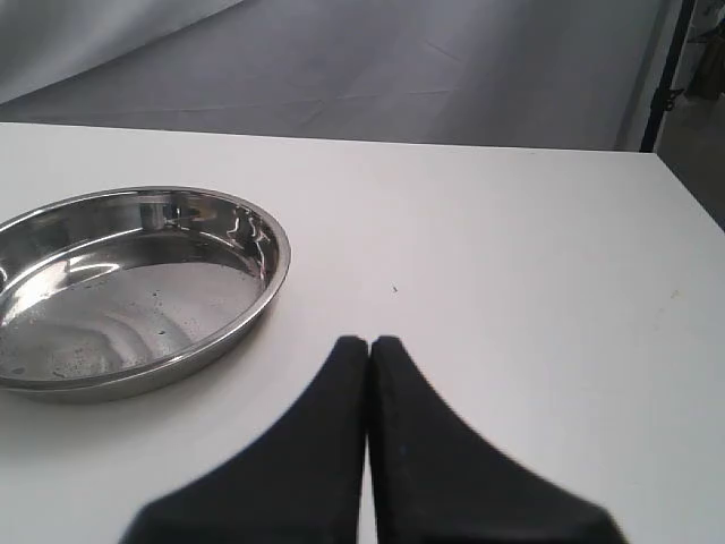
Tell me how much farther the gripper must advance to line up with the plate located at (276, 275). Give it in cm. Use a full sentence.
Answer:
Measured along the approach axis, the fingertips are short of the plate located at (276, 275) by 24.8 cm.
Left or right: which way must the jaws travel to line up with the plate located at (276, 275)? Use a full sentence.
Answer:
In the photo, the plate located at (276, 275) is found to the left of the gripper.
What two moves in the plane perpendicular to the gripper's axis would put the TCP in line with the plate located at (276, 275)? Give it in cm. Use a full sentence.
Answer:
The sideways and vertical offset from the gripper's axis to the plate located at (276, 275) is 5.6 cm to the left and 7.6 cm down.
